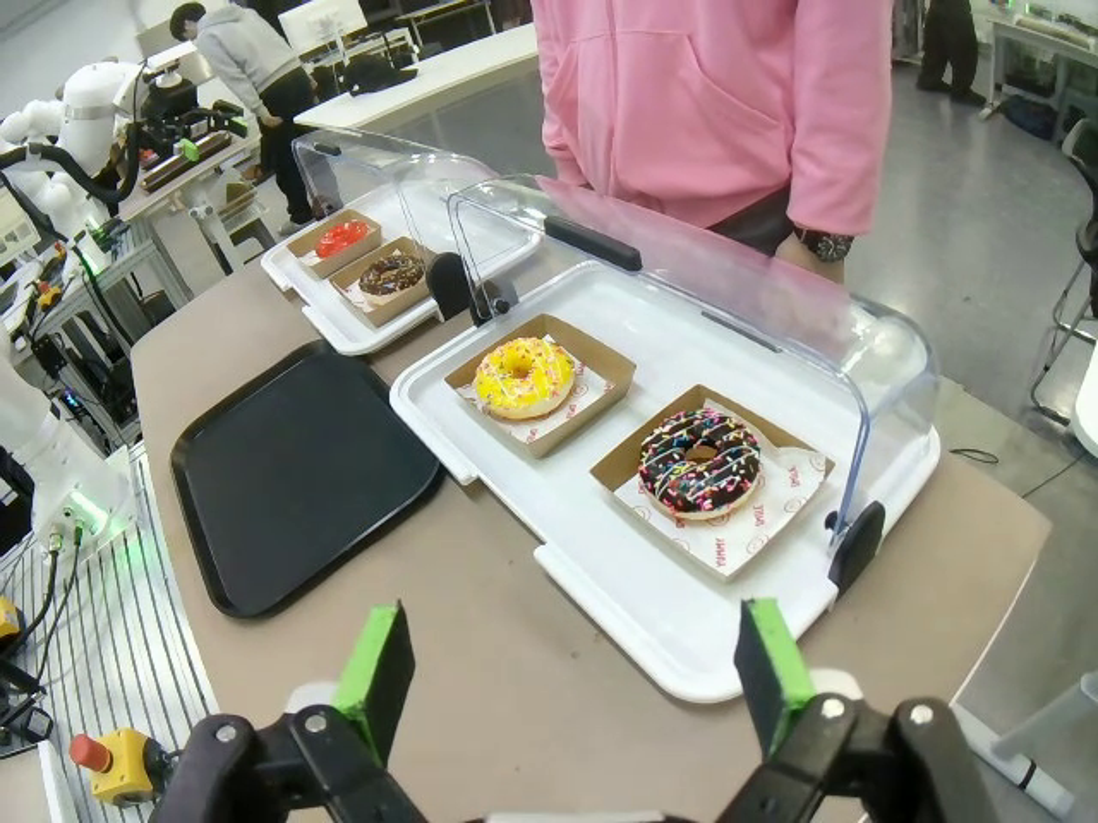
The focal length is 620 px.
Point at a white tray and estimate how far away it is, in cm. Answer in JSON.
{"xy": [673, 616], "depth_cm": 39.3}
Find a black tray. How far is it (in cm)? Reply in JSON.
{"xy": [292, 472], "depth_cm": 60.1}
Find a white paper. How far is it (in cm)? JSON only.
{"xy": [726, 540], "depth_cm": 43.2}
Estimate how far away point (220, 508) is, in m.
0.591
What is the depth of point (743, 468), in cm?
43.0
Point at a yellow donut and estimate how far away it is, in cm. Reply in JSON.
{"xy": [524, 378], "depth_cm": 56.6}
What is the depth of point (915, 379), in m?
0.312
